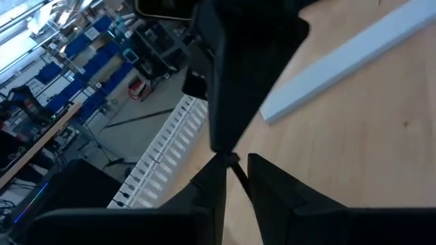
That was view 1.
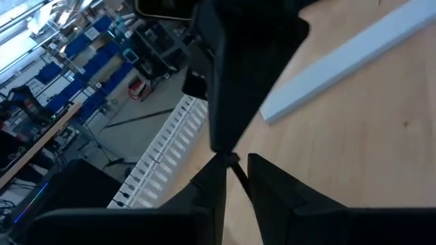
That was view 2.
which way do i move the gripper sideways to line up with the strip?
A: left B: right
B
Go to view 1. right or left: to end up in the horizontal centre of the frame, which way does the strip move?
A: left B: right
A
